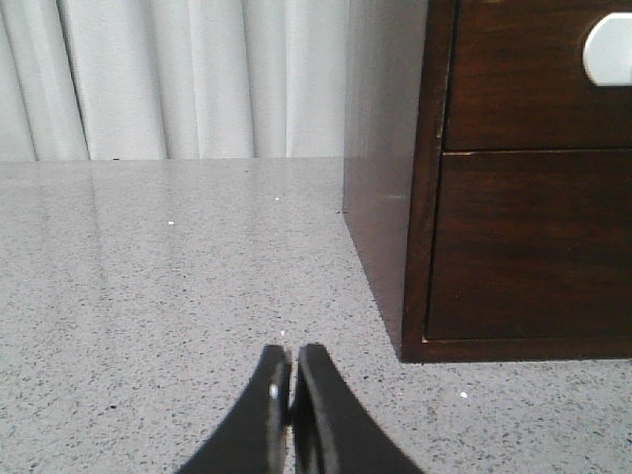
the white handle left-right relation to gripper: Right
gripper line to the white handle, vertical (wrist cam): Up by 6.5cm
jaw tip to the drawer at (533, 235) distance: 18.6cm
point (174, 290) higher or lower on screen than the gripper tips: Higher
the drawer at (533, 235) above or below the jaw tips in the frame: Above
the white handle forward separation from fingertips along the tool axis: 14.0cm
